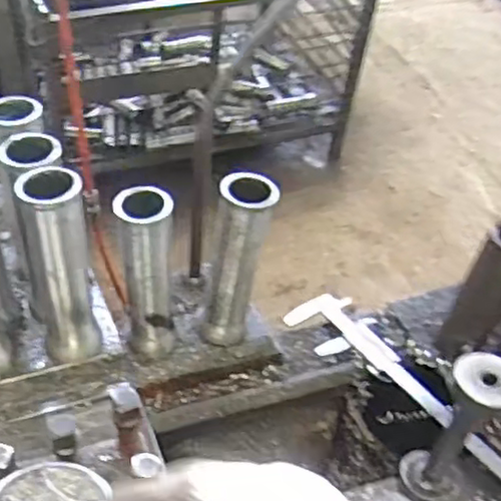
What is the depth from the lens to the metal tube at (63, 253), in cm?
62.4
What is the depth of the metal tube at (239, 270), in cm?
70.7
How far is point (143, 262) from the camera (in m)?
0.666
